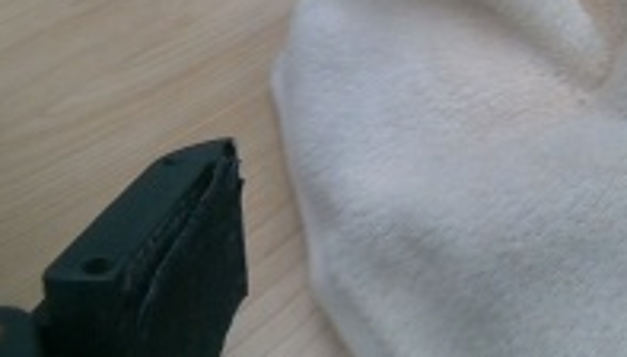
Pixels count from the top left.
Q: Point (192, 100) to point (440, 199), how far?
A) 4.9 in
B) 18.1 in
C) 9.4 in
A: A)
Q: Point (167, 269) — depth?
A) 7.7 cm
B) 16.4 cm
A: A)
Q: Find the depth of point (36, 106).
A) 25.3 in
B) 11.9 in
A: B)
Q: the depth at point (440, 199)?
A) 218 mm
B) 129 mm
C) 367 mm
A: A)
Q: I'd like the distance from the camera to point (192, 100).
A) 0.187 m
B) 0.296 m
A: B)
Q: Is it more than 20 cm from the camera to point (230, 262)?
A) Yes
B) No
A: B)
